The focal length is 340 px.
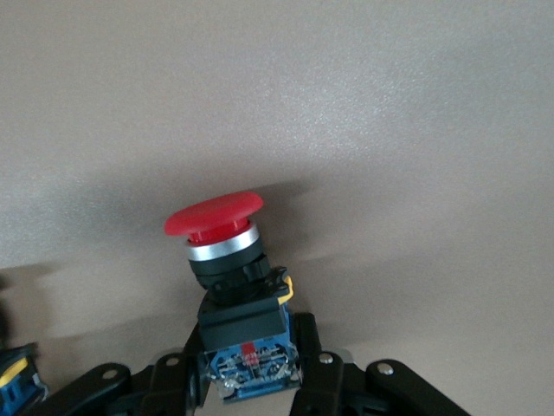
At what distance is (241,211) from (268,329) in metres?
0.04

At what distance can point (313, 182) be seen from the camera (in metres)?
0.15

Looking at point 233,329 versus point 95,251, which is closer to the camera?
point 233,329

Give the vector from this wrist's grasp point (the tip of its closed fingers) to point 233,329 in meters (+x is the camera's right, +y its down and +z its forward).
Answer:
(-0.005, -0.017, -0.045)

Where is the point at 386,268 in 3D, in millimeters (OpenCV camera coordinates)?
(49, 27, 152)

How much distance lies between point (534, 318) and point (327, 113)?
0.448 ft

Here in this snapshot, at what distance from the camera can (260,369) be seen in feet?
0.42

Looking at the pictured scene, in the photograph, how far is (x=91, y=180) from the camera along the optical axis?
0.477 ft

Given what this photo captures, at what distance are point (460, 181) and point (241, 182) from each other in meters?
0.10

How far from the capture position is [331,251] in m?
0.15

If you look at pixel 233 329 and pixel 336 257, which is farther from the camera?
pixel 336 257

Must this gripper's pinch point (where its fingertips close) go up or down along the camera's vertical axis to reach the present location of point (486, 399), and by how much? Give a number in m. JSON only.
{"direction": "down", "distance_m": 0.034}

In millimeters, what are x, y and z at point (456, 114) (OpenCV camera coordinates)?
(76, -40, 142)

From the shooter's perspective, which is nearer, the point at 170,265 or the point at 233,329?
the point at 233,329

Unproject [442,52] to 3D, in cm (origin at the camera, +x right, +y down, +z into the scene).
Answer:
(6.8, -6.5, 13.8)

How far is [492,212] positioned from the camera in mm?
149

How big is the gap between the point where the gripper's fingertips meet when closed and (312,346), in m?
0.04

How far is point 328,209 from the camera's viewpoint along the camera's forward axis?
148mm

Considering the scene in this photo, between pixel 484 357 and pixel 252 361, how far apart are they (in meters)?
0.11

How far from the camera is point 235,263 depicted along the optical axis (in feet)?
0.40

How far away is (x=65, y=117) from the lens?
5.55 inches

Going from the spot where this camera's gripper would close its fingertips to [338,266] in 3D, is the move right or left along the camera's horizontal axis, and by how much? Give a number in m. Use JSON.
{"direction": "right", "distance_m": 0.038}

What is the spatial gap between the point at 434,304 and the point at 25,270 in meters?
0.19

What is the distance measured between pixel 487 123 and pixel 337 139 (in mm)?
65

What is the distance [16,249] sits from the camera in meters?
0.15
